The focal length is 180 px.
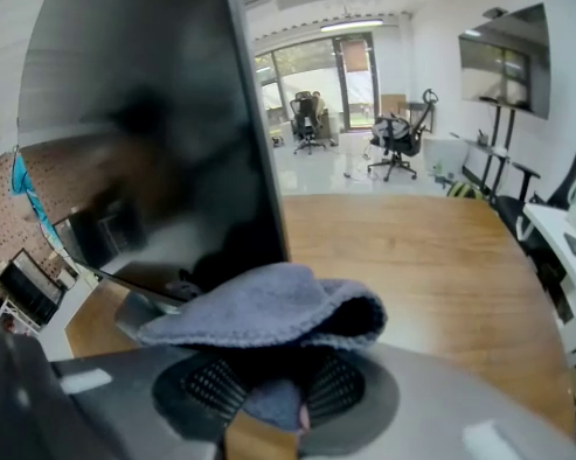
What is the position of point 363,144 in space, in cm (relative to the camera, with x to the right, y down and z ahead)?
(151.6, -172.0, 323.6)

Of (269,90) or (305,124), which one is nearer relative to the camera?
(305,124)

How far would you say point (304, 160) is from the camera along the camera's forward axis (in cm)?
307.4

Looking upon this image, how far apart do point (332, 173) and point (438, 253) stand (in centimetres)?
232.5

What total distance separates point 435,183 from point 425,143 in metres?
0.609

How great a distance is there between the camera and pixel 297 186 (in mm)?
2272

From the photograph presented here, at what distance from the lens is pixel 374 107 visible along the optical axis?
3.758 metres

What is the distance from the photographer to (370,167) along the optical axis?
2.196m

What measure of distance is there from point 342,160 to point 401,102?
248.3 cm

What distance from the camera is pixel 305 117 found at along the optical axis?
2914 millimetres

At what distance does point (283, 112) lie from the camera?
458.3cm

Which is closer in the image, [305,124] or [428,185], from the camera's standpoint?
[428,185]

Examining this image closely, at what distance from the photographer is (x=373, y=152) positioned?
273.8 centimetres

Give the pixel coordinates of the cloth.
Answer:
[262, 307]

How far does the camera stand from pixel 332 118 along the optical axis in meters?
3.475

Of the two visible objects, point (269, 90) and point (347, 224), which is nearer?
point (347, 224)

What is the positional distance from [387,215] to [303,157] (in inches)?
126.01

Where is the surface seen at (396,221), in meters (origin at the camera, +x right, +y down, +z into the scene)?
(0.214, -0.020, 0.321)
